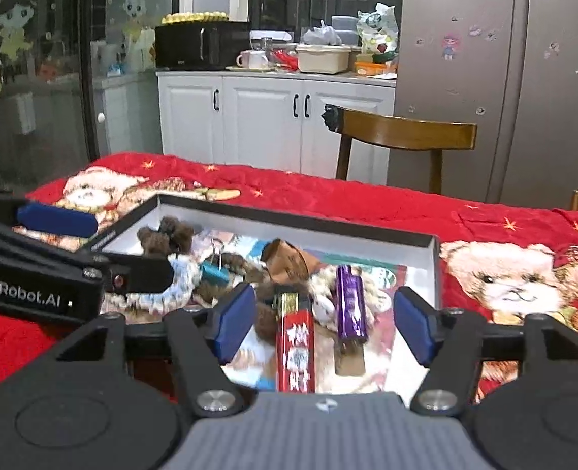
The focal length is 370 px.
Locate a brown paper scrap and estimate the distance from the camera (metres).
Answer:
[286, 263], 0.320 metres

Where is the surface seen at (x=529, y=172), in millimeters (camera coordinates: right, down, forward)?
(884, -217, 1181)

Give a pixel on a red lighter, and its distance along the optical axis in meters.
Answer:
(295, 351), 0.241 meters

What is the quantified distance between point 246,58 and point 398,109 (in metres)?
0.99

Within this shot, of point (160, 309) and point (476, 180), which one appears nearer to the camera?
point (160, 309)

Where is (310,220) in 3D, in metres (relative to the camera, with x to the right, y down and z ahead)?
(0.022, -0.015, 0.391)

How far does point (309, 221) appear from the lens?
1.284ft

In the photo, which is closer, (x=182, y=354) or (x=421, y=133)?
(x=182, y=354)

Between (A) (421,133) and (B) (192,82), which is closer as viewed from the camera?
(A) (421,133)

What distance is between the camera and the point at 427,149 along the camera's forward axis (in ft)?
3.24

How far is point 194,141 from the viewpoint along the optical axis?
81.56 inches

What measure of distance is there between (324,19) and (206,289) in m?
2.11

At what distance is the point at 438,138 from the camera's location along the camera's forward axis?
965 mm

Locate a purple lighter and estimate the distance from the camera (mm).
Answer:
(351, 301), 285 mm

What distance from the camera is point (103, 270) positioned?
0.473 ft

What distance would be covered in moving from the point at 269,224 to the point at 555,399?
0.36 metres

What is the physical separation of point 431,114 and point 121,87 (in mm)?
1693

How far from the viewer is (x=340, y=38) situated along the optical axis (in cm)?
167.2

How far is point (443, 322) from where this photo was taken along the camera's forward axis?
9.1 cm

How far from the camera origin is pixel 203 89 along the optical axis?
1891 mm
